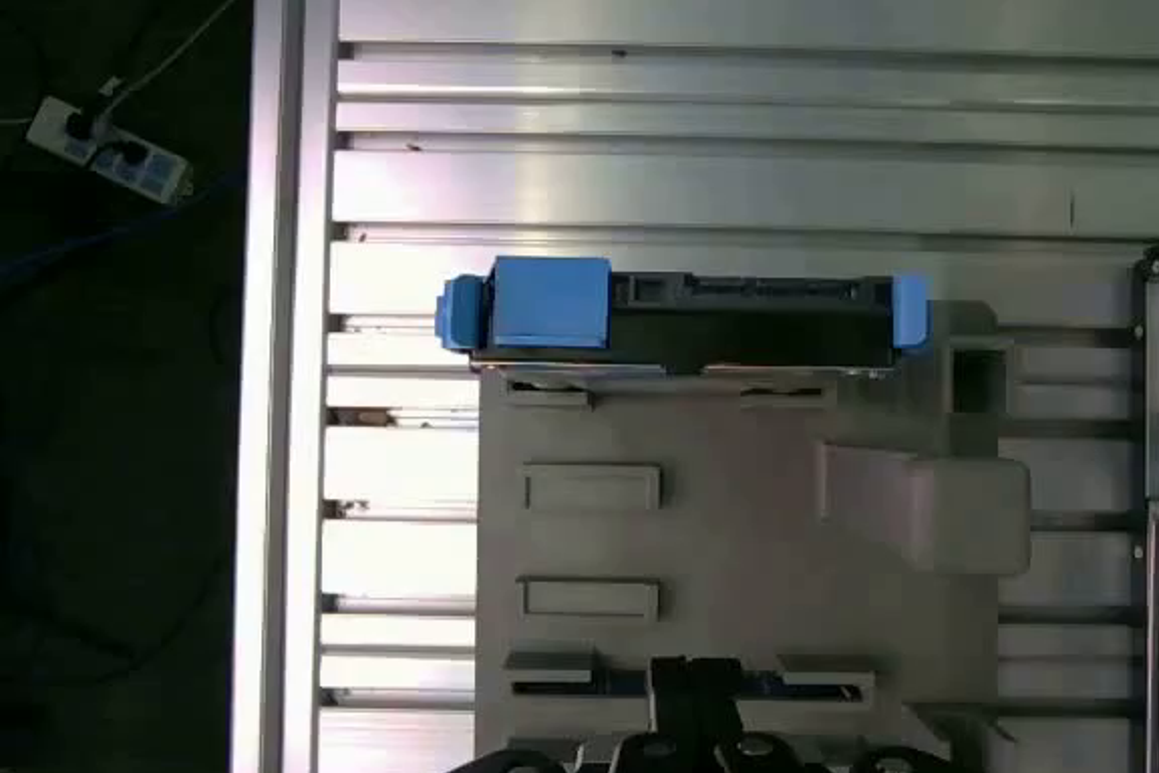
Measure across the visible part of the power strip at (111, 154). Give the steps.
True size ≈ 7.0 cm
Edge pixels: (102, 175), (122, 131)
Size in pixels = √((122 − 102)² + (175 − 131)²) = 48 px
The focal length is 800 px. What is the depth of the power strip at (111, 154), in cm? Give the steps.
Distance from the camera = focal length × true size ÷ size in pixels = 800 × 7.0 ÷ 48 = 116.7 cm
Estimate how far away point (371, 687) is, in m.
0.34
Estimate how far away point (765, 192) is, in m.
0.34
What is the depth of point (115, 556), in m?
1.15
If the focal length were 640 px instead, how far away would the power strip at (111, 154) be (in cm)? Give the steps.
Distance from the camera = focal length × true size ÷ size in pixels = 640 × 7.0 ÷ 48 = 93.3 cm
